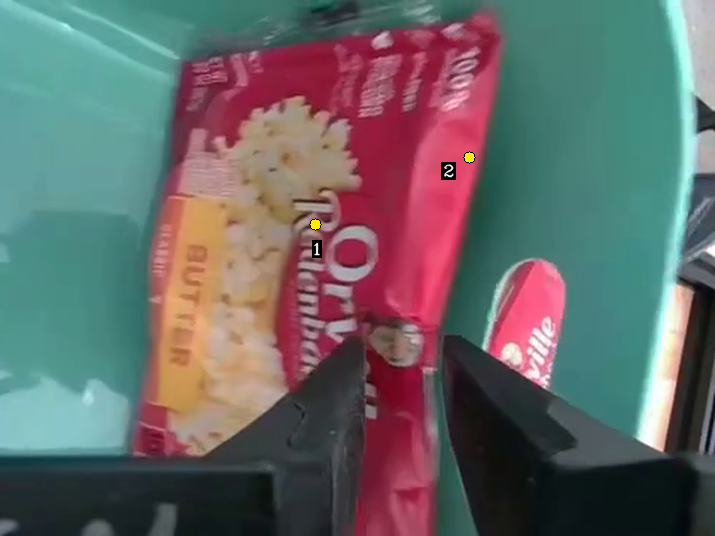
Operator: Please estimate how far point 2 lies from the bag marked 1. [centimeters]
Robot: About 4.1 centimetres
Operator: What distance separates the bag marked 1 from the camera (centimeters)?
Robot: About 12.4 centimetres
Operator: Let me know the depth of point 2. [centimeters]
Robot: About 11.2 centimetres
